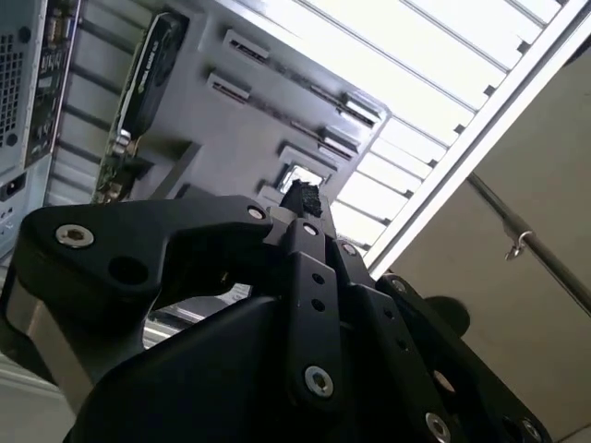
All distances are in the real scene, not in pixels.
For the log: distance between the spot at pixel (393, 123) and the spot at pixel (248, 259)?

Approx. 27.8 centimeters

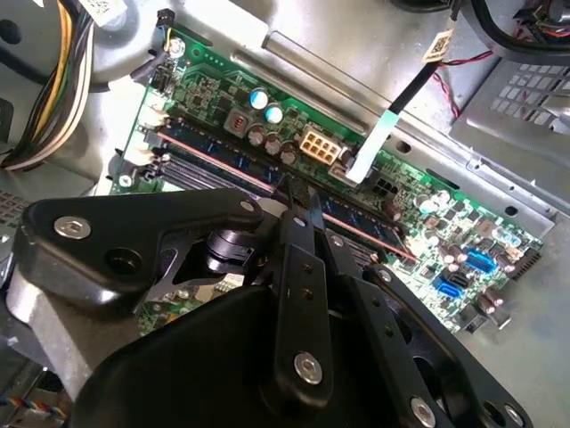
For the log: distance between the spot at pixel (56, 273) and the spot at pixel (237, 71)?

Approx. 12.9 centimeters

